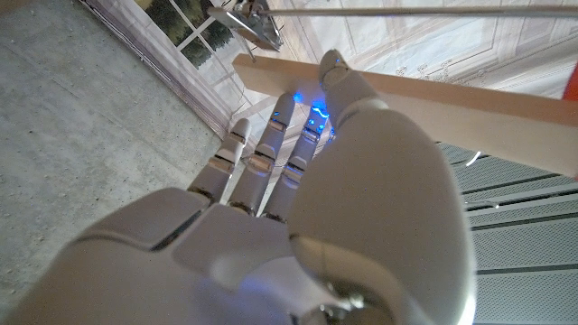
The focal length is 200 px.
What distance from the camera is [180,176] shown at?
668mm

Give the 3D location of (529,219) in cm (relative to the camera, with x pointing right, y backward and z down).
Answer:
(118.7, -100.5, 23.2)

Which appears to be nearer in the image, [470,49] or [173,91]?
[470,49]

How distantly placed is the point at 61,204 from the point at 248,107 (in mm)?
504

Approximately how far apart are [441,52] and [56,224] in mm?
939

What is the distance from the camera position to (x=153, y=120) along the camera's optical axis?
633mm

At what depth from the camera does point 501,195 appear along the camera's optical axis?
42.83 inches

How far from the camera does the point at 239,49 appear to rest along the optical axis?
0.550 meters

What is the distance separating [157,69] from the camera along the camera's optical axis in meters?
0.613

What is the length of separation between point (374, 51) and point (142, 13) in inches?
23.45

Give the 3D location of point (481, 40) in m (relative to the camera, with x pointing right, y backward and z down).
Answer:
(0.456, -0.483, -0.289)

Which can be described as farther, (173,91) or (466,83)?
(173,91)

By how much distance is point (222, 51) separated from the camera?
0.563 meters

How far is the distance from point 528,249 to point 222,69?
1.538 m

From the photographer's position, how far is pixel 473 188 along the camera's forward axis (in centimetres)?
115.9

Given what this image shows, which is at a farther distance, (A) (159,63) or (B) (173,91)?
(B) (173,91)

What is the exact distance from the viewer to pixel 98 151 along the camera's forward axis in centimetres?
49.3
